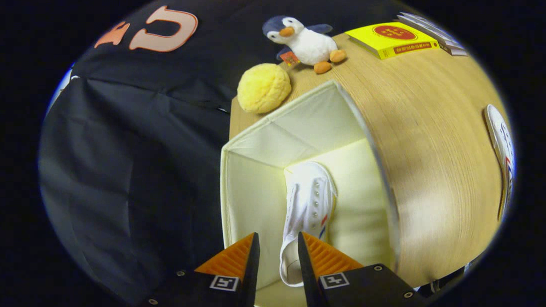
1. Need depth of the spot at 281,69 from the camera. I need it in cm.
39.1
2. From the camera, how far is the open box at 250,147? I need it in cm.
25.5
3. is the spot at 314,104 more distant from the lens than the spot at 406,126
No
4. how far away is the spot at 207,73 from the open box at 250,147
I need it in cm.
72.6
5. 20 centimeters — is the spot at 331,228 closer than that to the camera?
No
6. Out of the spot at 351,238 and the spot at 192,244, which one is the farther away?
spot at 192,244
